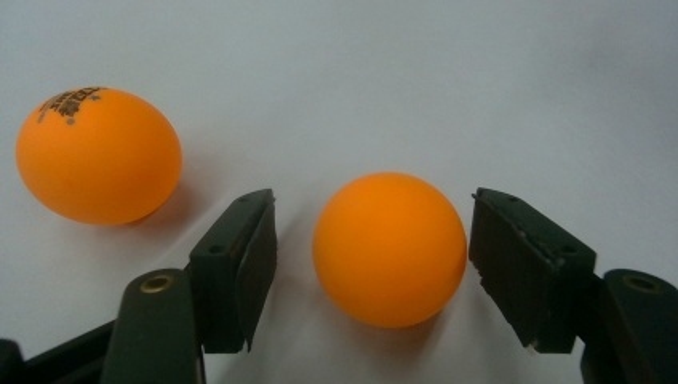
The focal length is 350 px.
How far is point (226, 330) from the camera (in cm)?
6.6
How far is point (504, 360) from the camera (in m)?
0.099
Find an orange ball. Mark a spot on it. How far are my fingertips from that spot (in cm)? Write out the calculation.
Where the fingertips would meet: at (368, 215), depth ≈ 11.4 cm
Orange ball: at (389, 248), depth ≈ 7.5 cm
Ahead = object depth - fingertip depth = 7.5 - 11.4 = -3.9 cm
Right of the fingertips ≈ 0.1 cm
Down from the fingertips ≈ 0.5 cm
Straight-line distance = sqrt(ahead^2 + right^2 + down^2) = sqrt((-3.9)^2 + 0.1^2 + 0.5^2) = 3.9 cm
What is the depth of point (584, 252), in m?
0.064
